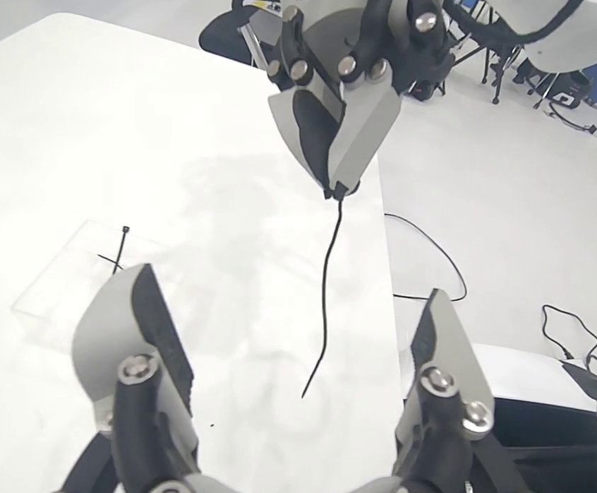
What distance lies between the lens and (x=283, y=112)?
0.487ft

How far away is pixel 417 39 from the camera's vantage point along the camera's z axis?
138 millimetres

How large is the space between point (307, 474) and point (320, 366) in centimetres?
8.5

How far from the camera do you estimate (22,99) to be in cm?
40.8

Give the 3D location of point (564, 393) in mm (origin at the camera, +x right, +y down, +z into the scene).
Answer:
(529, 289, 629)

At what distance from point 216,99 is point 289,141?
0.439 m

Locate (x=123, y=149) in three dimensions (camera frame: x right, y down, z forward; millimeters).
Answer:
(-205, -113, 398)

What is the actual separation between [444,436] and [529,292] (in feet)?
5.524

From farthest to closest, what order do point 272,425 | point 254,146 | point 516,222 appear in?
point 516,222
point 254,146
point 272,425

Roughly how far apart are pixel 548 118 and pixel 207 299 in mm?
3794

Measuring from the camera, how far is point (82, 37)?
55.2 cm

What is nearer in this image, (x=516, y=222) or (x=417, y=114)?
(x=516, y=222)

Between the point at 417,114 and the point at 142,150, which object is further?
the point at 417,114

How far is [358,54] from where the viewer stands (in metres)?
0.141

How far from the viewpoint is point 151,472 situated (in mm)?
61

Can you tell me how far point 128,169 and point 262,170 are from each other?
15.8cm

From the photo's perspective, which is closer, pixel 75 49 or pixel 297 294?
pixel 297 294

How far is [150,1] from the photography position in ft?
7.897

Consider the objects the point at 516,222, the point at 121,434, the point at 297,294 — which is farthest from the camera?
the point at 516,222

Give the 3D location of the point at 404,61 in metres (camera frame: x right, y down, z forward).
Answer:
(0.043, -0.074, 0.144)

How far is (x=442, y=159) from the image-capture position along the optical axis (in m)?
2.001

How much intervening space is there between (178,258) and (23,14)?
2520 mm

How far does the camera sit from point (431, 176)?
183.8cm
